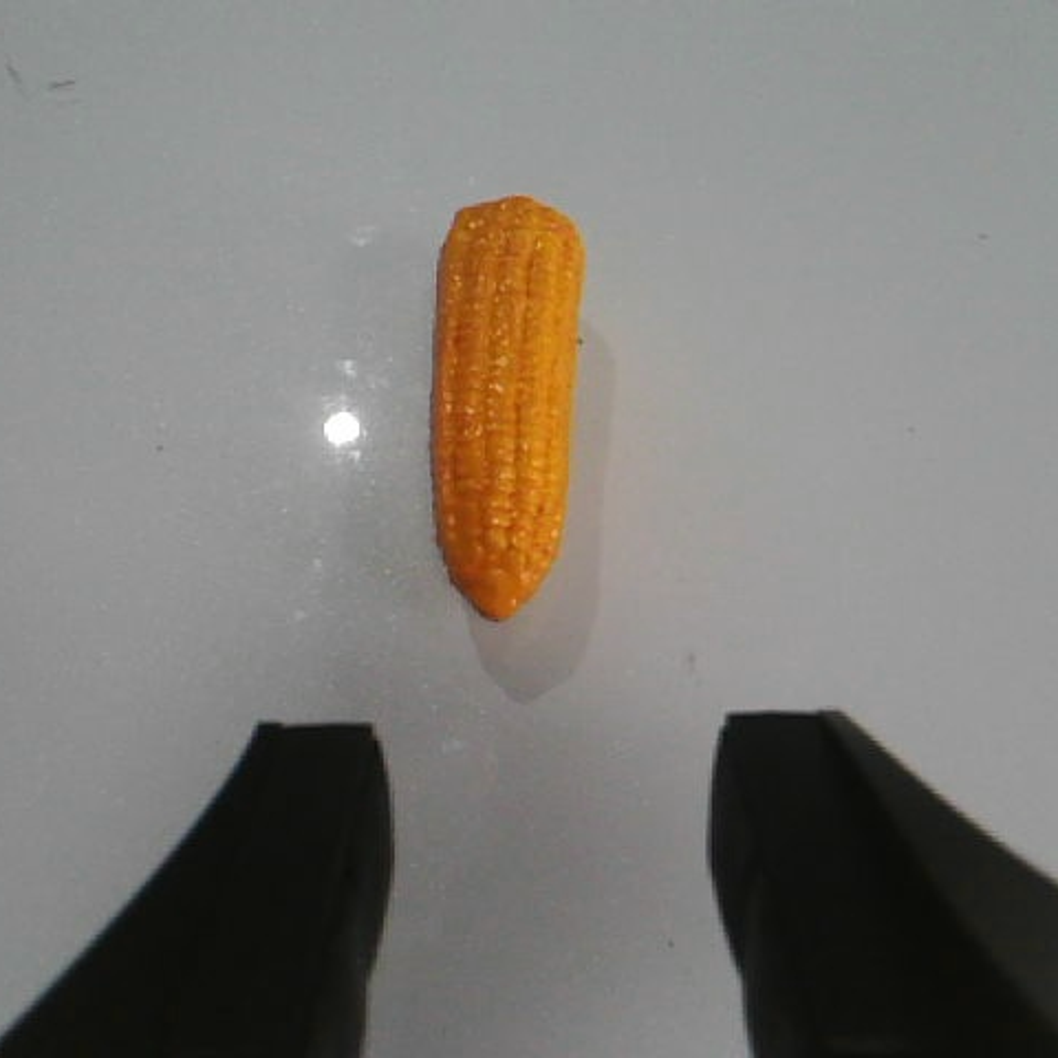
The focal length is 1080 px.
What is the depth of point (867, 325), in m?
0.367
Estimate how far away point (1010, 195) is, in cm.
39.0
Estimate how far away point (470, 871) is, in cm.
29.0
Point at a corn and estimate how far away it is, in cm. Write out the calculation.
Pixel: (512, 254)
Opposite edges: (485, 615), (516, 198)
Span in the image = sqrt((516 - 485)^2 + (615 - 198)^2) = 418 px
Real span: about 13.2 cm
Depth = focal length * real span / span in the image = 1080 * 13.2 / 418 = 34.1 cm
